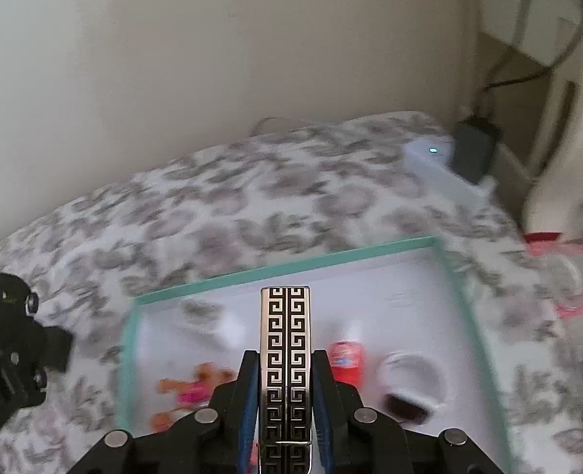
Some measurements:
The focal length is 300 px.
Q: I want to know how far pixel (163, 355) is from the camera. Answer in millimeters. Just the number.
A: 241
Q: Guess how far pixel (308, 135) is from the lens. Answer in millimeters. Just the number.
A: 428
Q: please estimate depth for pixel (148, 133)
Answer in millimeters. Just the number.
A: 443
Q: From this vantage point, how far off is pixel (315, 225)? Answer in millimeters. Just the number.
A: 313
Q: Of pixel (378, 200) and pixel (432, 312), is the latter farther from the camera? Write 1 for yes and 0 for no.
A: 0
